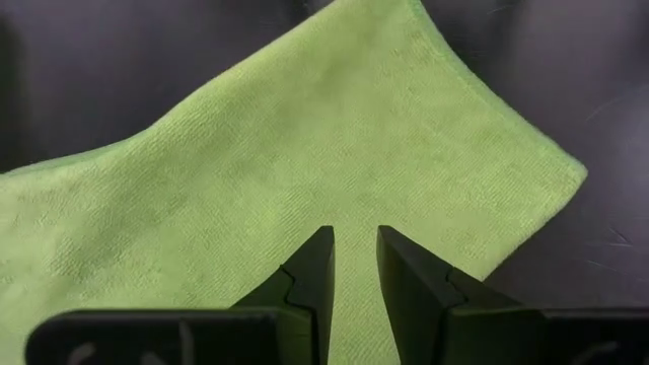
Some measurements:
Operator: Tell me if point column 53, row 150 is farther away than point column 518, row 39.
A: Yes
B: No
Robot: B
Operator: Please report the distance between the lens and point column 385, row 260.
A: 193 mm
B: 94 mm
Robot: B
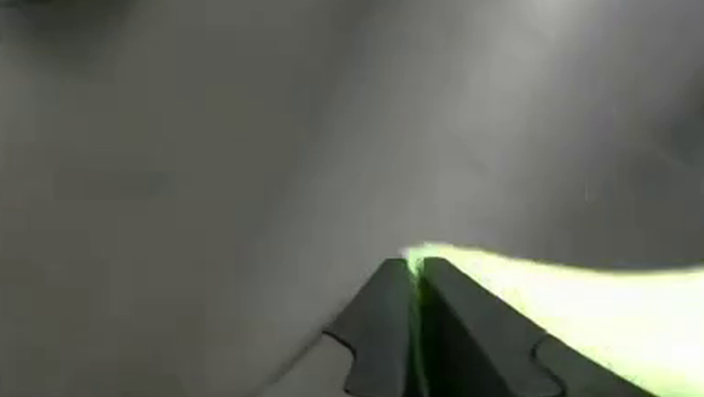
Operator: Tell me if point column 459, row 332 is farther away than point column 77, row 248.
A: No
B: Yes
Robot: A
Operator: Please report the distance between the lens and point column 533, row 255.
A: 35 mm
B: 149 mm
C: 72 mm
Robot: B
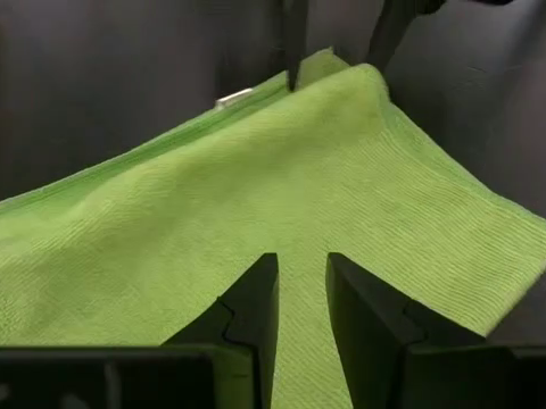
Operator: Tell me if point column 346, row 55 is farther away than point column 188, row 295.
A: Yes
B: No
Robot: A
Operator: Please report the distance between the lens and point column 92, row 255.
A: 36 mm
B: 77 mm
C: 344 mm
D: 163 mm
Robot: D
